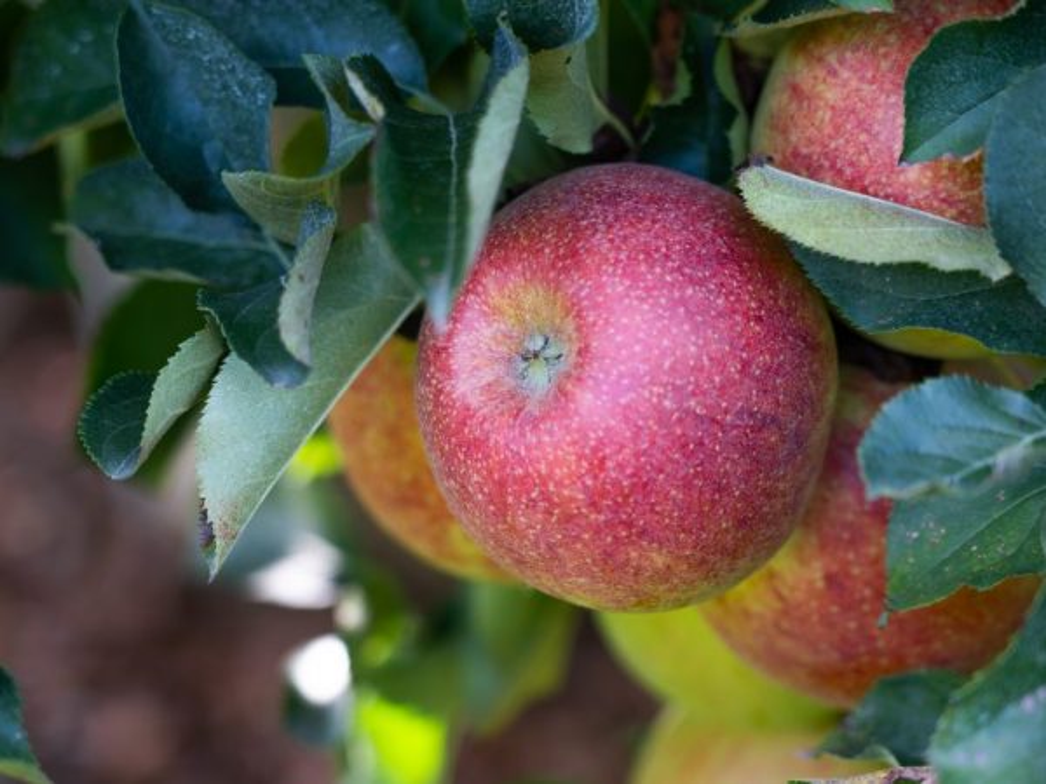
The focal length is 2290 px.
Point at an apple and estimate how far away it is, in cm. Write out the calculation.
Location: (630, 391)
Edges: (616, 607), (640, 168)
Size in the image = √((640 − 616)² + (607 − 168)²) = 440 px
Real size ≈ 7.4 cm
Depth = focal length × real size / size in the image = 2290 × 7.4 / 440 = 38.5 cm
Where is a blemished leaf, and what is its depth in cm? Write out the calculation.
Location: (292, 415)
Edges: (208, 558), (386, 255)
Size in the image = √((386 − 208)² + (558 − 255)²) = 351 px
Real size ≈ 6.1 cm
Depth = focal length × real size / size in the image = 2290 × 6.1 / 351 = 39.8 cm
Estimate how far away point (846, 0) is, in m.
0.386
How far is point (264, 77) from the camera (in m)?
0.421
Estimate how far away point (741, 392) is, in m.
0.385
